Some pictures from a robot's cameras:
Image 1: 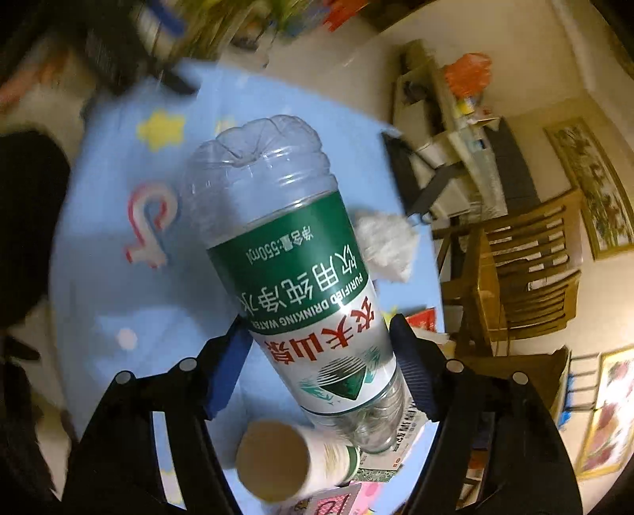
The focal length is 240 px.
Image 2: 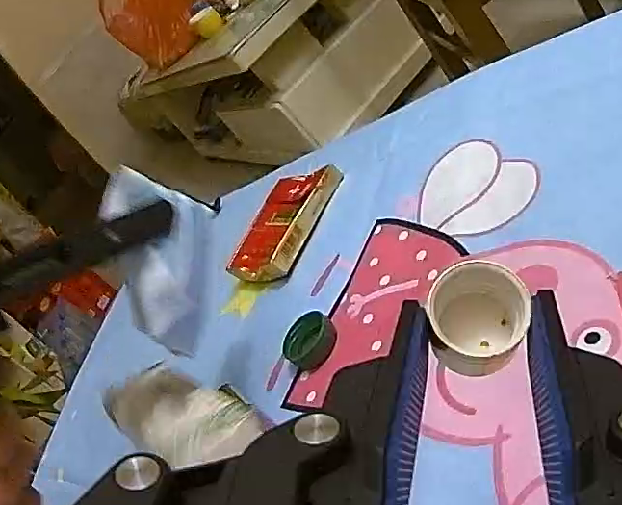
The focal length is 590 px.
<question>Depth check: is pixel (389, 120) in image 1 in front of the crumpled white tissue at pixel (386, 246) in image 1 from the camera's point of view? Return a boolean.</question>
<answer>False</answer>
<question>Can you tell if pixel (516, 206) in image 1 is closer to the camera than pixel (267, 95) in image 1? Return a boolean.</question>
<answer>False</answer>
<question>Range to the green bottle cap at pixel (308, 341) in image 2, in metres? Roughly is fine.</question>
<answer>The camera depth at the green bottle cap at pixel (308, 341) in image 2 is 0.32 m.</answer>
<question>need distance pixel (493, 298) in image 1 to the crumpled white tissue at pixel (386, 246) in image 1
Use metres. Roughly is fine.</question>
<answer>The segment joining pixel (493, 298) in image 1 and the crumpled white tissue at pixel (386, 246) in image 1 has a length of 0.83 m.</answer>
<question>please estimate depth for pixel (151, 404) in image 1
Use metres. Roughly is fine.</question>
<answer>The distance from the camera to pixel (151, 404) in image 1 is 0.05 m.</answer>
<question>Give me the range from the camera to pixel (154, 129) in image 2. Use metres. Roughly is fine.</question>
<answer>Looking through the camera, pixel (154, 129) in image 2 is about 3.22 m away.</answer>
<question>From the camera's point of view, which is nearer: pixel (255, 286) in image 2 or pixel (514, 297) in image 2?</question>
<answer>Out of pixel (255, 286) in image 2 and pixel (514, 297) in image 2, closest to the camera is pixel (514, 297) in image 2.</answer>
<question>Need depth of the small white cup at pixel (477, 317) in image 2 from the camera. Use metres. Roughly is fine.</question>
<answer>The estimated depth of the small white cup at pixel (477, 317) in image 2 from the camera is 0.12 m.</answer>
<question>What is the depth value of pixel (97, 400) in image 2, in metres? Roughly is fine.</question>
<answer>The distance from the camera to pixel (97, 400) in image 2 comes out to 0.52 m.</answer>
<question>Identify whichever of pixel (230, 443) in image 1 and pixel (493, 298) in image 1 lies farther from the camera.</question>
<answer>Out of pixel (230, 443) in image 1 and pixel (493, 298) in image 1, the one further from the camera is pixel (493, 298) in image 1.</answer>
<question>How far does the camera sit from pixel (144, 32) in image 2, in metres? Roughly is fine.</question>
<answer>The depth of pixel (144, 32) in image 2 is 1.95 m.</answer>
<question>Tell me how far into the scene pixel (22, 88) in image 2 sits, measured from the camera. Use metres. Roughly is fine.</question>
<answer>The picture puts pixel (22, 88) in image 2 at a depth of 3.13 m.</answer>
